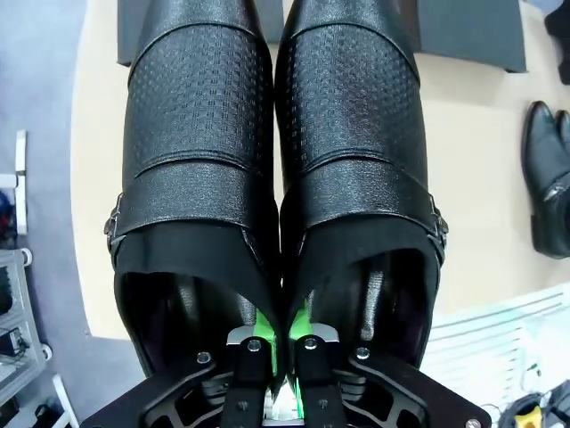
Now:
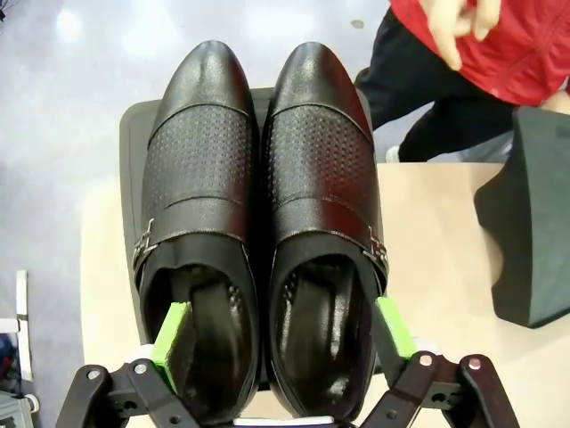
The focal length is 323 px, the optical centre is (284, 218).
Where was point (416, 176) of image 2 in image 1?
out of view
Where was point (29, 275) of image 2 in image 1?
[29, 135]
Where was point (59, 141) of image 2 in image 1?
[59, 15]
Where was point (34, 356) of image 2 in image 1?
[29, 209]
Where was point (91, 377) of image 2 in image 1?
on the gripper
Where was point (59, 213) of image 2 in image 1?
[58, 74]
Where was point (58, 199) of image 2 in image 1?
[57, 63]
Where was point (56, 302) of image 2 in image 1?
[52, 153]
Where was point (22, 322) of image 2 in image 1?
[20, 177]
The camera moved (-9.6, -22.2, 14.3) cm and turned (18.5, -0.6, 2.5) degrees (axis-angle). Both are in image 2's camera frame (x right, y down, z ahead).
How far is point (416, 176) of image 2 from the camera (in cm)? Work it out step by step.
Match in image 1: out of view, so can't triangulate
Estimated depth ≈ 37.8 cm
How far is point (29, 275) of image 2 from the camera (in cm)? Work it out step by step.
Match in image 1: (29, 135)
Lens distortion: too large to triangulate
Estimated depth ≈ 116.7 cm
